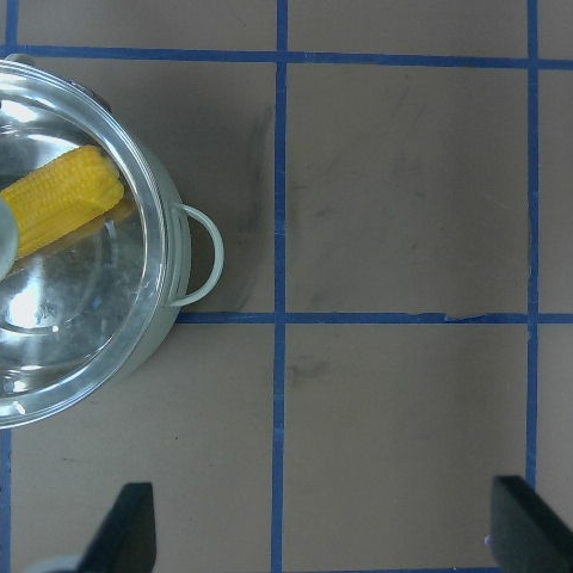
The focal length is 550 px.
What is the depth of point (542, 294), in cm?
51.4
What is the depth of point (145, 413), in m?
0.497
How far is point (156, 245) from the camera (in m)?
0.380
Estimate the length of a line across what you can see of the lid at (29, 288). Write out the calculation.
True size ≈ 23.7 cm
Endpoints: (29, 66), (29, 420)
Apparent size = 420 - 66 = 354 px
